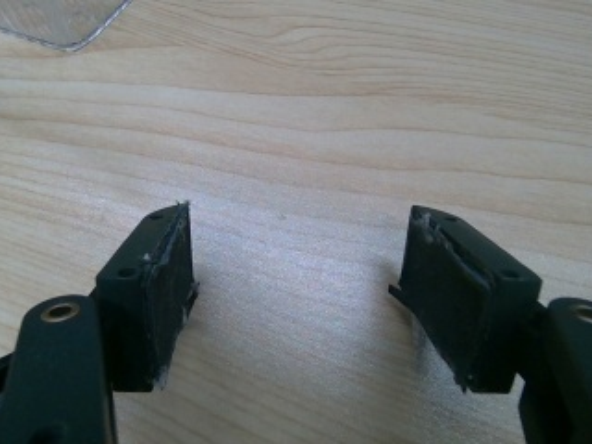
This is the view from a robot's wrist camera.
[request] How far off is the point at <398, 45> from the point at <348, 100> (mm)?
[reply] 38 millimeters
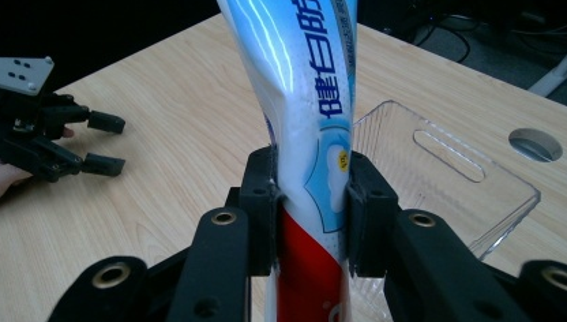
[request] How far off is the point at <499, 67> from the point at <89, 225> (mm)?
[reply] 1734 millimeters
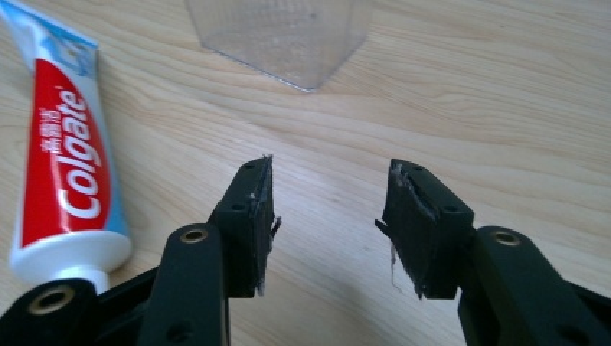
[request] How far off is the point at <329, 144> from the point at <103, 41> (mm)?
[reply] 193 millimeters
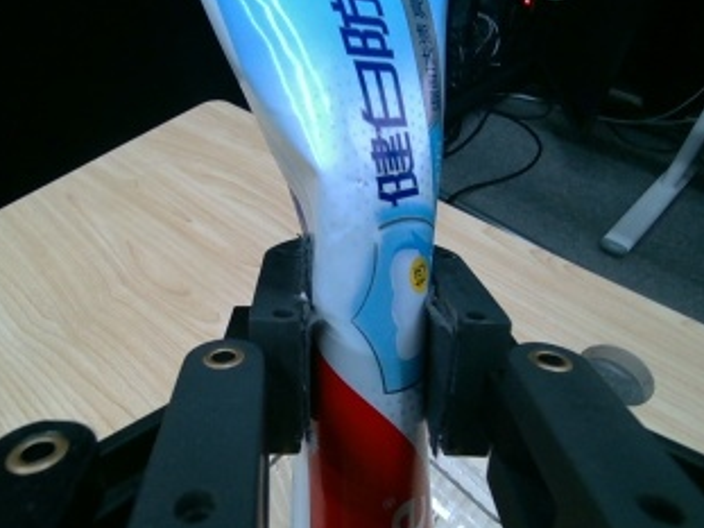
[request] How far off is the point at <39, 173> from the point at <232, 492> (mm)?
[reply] 814 millimeters
